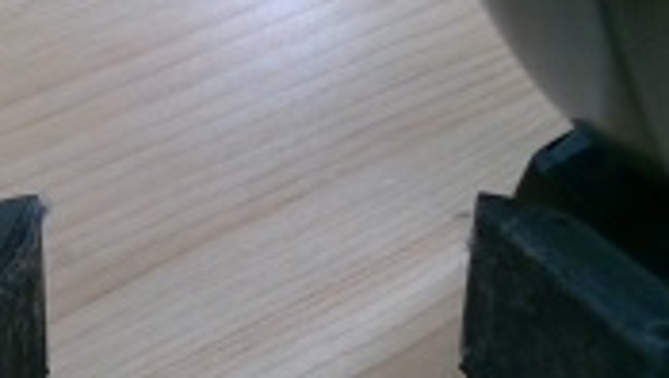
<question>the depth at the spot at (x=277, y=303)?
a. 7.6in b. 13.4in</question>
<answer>a.</answer>
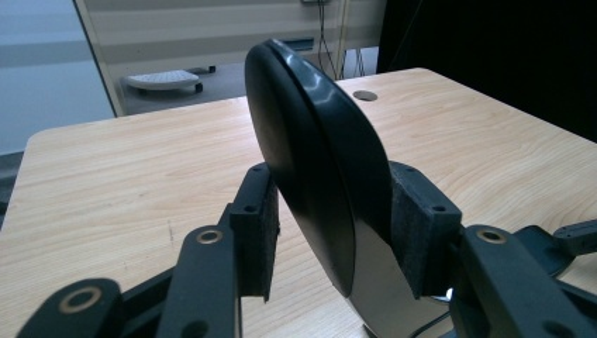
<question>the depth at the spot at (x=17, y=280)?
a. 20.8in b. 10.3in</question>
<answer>b.</answer>
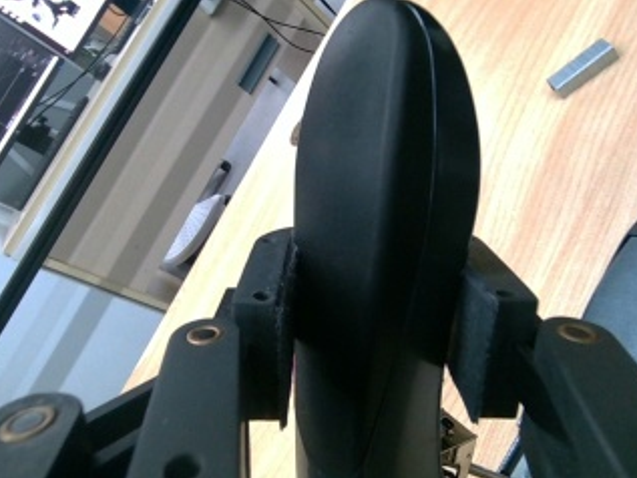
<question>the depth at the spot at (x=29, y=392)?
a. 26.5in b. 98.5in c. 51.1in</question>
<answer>c.</answer>
